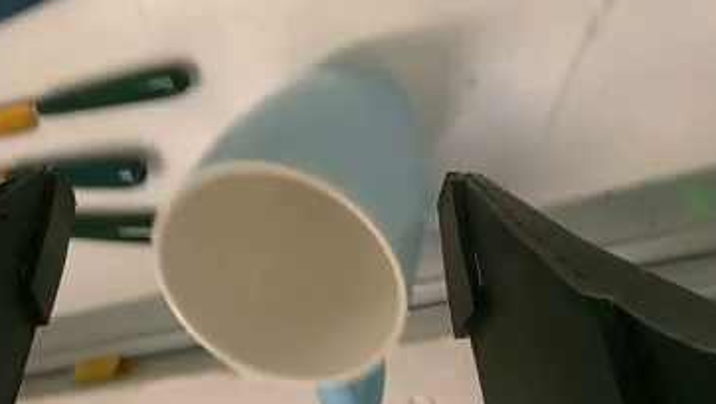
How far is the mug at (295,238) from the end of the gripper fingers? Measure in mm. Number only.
134
